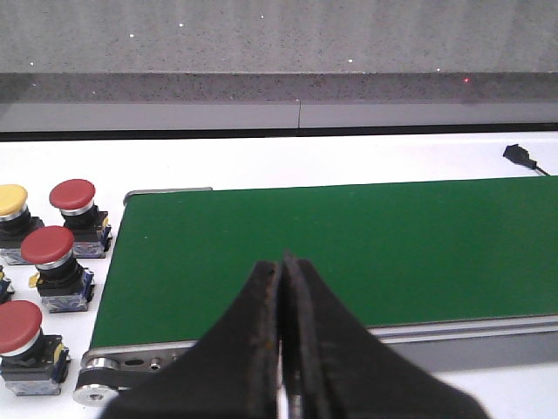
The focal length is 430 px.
estimated 3D distance, the surface at (x=248, y=252) to the surface at (x=91, y=253): 17.3 cm.
the surface at (x=370, y=133) distance to camera: 59.6 cm.
the surface at (x=445, y=202) range from camera: 38.8 cm.
closer: the surface at (x=91, y=253) or the surface at (x=234, y=154): The surface at (x=91, y=253).
estimated depth of the surface at (x=248, y=252): 33.9 cm.
dist the surface at (x=130, y=24) to the surface at (x=39, y=17): 13.5 cm.
